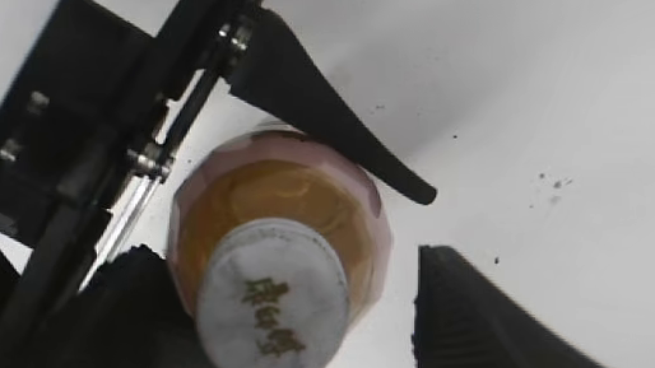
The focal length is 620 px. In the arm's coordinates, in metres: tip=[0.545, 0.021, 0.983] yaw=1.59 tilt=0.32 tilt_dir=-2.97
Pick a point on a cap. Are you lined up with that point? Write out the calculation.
Cap: pixel (272, 307)
Going straight down, the gripper lands at: (287, 295)
Gap right in the picture ≈ -0.002 m
Gap up in the picture ≈ 0.002 m
Picture right, in the arm's axes = (cos(yaw), sin(yaw)) = (cos(1.59), sin(1.59)) = (-0.019, 1.000)
Picture up, in the arm's axes = (-sin(yaw), cos(yaw)) = (-1.000, -0.019)
Move = gap right * picture right + gap up * picture up = -0.002 * (-0.019, 1.000) + 0.002 * (-1.000, -0.019) = (-0.002, -0.002) m
New position = tip + move = (0.545, 0.021) + (-0.002, -0.002) = (0.543, 0.019) m
Distance to move = sqrt((-0.002)^2 + (-0.002)^2) = 0.003 m
Lined up (within 0.02 m)? 0.003 < 0.02, so yes
